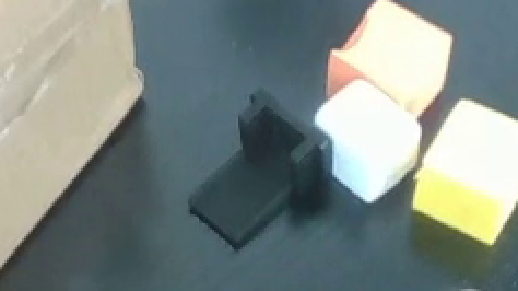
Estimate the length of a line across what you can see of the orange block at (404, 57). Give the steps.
Real size ≈ 4.0 cm
Endpoints: (345, 45), (446, 66)
Size in pixels = sqrt((446 - 345)^2 + (66 - 45)^2) = 103 px
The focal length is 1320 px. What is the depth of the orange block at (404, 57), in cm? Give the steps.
Depth = focal length * real size / size in pixels = 1320 * 4.0 / 103 = 51.3 cm
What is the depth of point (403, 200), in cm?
52.5
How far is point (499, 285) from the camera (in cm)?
50.4
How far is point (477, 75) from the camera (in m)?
0.55
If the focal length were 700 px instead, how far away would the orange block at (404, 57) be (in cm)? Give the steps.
Depth = focal length * real size / size in pixels = 700 * 4.0 / 103 = 27.2 cm
